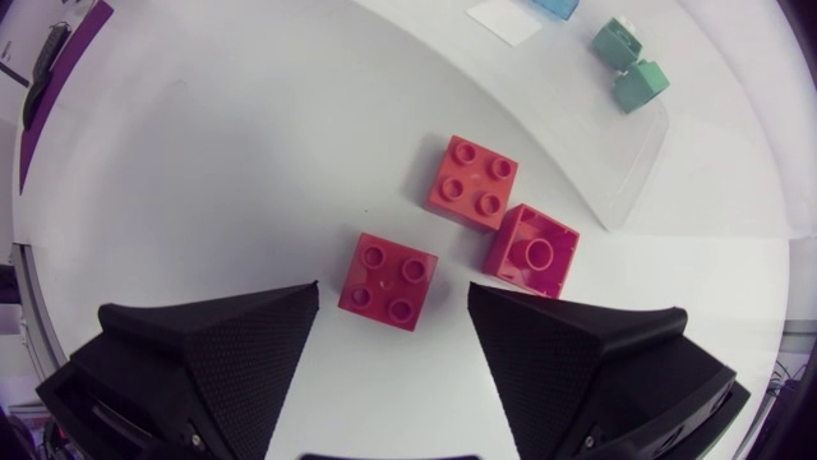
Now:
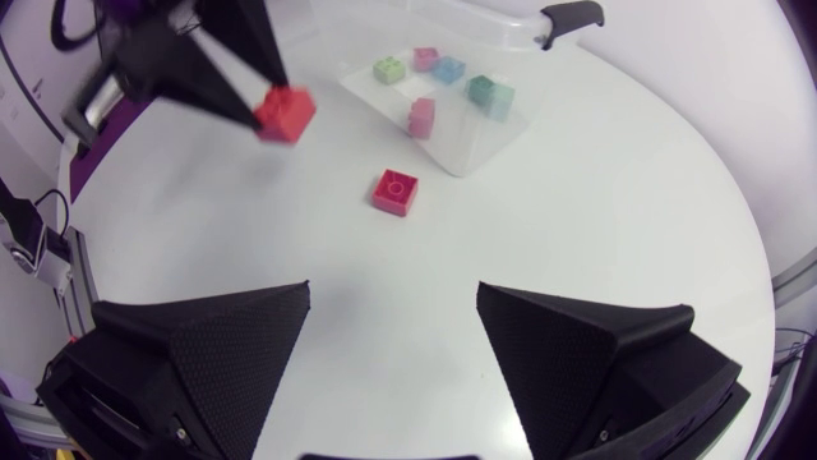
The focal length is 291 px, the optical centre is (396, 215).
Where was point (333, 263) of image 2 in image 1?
[398, 383]
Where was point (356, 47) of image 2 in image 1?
out of view
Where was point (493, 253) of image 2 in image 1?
hidden
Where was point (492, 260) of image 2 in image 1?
hidden
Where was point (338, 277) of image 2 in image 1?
[408, 405]
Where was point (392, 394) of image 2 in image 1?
out of view
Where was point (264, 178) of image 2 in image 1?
[233, 177]
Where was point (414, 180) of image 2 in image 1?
[570, 235]
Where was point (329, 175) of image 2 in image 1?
[376, 183]
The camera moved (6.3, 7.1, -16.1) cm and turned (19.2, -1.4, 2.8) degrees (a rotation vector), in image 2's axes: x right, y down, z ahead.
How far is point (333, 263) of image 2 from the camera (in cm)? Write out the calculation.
Match in image 1: (398, 383)
Lens distortion: too large to triangulate
Depth by eye ≈ 24.8 cm
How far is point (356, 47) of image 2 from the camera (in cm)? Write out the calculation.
Match in image 1: out of view, so can't triangulate
Depth by eye ≈ 24.4 cm
